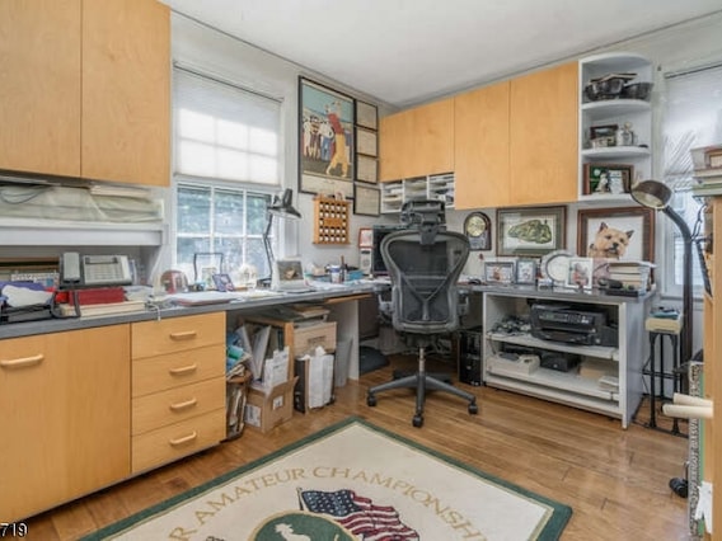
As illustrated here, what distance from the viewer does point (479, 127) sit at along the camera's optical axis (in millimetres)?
3247

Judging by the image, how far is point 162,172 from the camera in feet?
7.01

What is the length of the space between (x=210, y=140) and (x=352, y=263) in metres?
1.67

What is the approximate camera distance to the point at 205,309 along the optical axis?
2.01 m

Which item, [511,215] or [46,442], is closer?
[46,442]

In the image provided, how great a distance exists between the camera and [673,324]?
7.45 feet

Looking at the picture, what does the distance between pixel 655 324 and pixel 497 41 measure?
2.17m

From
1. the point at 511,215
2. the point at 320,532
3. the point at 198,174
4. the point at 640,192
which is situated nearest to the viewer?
the point at 320,532

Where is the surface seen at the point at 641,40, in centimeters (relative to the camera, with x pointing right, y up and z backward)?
(199, 164, -280)

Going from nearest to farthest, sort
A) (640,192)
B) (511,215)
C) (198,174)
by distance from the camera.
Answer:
(640,192) → (198,174) → (511,215)

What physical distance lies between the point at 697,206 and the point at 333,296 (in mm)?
2519

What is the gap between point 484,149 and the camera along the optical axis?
10.6 ft

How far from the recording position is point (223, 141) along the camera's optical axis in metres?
2.86

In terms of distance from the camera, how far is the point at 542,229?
3.30 meters

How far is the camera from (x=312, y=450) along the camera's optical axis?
2.07 meters

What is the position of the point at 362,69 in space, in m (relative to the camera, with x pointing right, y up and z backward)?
(0.02, 1.68, -3.32)

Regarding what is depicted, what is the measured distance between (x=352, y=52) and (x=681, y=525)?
3312 millimetres

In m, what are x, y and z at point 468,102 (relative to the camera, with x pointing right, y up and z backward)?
(0.90, 1.40, -3.30)

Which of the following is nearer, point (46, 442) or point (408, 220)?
point (46, 442)

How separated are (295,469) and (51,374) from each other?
1099 millimetres

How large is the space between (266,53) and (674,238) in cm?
326

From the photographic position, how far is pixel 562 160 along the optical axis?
2.82 meters
